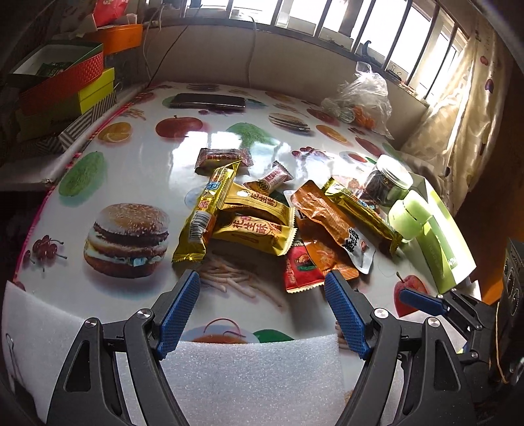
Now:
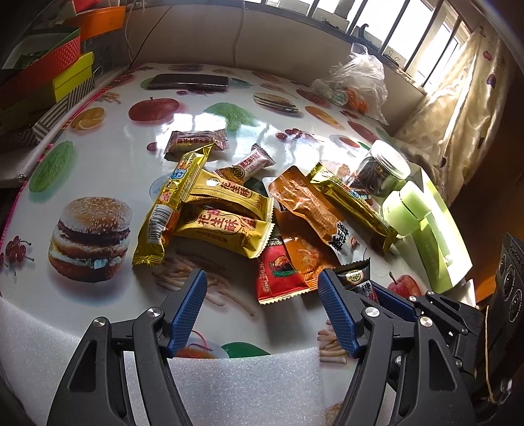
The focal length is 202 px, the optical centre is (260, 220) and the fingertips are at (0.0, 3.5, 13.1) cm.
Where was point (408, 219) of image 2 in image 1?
[412, 224]
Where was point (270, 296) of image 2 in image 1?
[296, 286]
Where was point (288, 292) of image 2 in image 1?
[310, 283]
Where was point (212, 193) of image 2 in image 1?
[244, 202]
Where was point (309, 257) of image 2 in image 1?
[326, 257]
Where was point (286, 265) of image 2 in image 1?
[308, 262]
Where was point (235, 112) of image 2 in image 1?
[254, 131]
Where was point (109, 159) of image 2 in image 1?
[142, 170]
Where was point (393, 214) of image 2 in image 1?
[398, 220]
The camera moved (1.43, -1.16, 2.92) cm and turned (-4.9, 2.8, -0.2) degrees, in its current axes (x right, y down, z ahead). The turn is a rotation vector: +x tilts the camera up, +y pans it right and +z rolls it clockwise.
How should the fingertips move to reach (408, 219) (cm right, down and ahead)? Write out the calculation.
Match in image 1: (412, 224)
Lens distortion: too large to triangulate
Depth ≈ 19.6 cm
Right of the camera ≈ 18.0 cm
Down from the camera ≈ -0.1 cm
From the fingertips = (right, down, depth) − fingertips = (18.0, -0.1, 19.6) − (0.0, 3.5, 13.1) = (18.0, -3.6, 6.5) cm
Would the fingertips close on that exact spot? no
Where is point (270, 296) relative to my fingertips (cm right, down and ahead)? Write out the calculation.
Match in image 1: (296, 286)
Lens distortion: small
Corrected for the turn = (296, 286) rotated by (4.9, -2.8, 0.2) degrees = (285, 267)
Parallax in y = 267 − 296 = -29 px
Pixels from centre = 267 − 220 = 47 px
Depth = (focal length × move down − pixels from centre × move ahead) / parallax = (202 × (-1.16) − 47 × 2.92) / (-29) = (-234.32 − 137.24) / (-29) = -371.56 / (-29) = 12.8 cm
Right of the camera ≈ 0.7 cm
Down from the camera ≈ 5.1 cm
From the fingertips = (right, down, depth) − fingertips = (0.7, 5.1, 12.8) − (0.0, 3.5, 13.1) = (0.7, 1.6, -0.3) cm
Would the fingertips close on that exact spot? maybe
